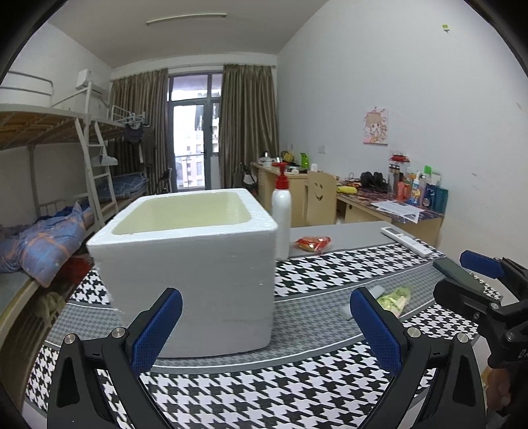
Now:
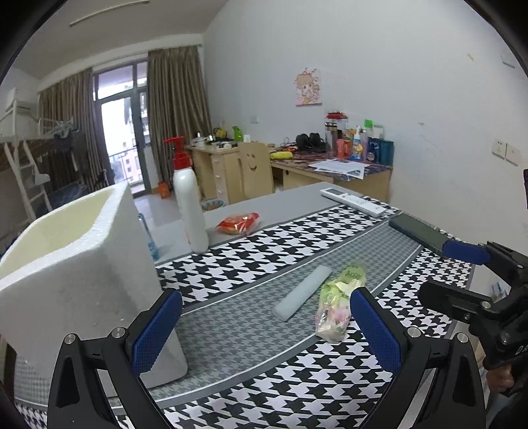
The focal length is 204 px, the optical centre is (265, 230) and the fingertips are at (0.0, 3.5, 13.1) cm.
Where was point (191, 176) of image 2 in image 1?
[288, 197]
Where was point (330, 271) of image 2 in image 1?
[383, 291]
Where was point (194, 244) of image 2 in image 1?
[280, 252]
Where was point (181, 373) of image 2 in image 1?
[261, 345]
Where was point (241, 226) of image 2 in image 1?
[316, 246]
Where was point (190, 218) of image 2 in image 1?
[282, 231]
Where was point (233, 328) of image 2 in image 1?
[308, 318]
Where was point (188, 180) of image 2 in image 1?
[287, 199]
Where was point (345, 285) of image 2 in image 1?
[394, 301]
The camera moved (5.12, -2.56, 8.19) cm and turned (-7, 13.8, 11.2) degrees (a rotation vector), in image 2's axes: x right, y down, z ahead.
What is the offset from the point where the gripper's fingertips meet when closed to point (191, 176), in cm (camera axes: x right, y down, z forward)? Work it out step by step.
Match in image 1: (288, 197)
Lens distortion: too large to triangulate
Estimated depth ~ 29.0 cm
Right of the camera ~ -11.3 cm
Down from the camera ~ -8.2 cm
From the fingertips = (right, down, depth) - fingertips = (-11.3, -8.2, 29.0) - (0.0, 3.5, 13.1) = (-11.3, -11.7, 15.9) cm
Between the fingers? no
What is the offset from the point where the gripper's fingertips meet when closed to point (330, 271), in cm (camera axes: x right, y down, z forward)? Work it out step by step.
Match in image 1: (383, 291)
Lens distortion: too large to triangulate
Estimated depth ~ 27.5 cm
Right of the camera ~ 9.2 cm
Down from the camera ~ 5.8 cm
From the fingertips = (right, down, depth) - fingertips = (9.2, 5.8, 27.5) - (0.0, 3.5, 13.1) = (9.2, 2.3, 14.4) cm
Between the fingers? no
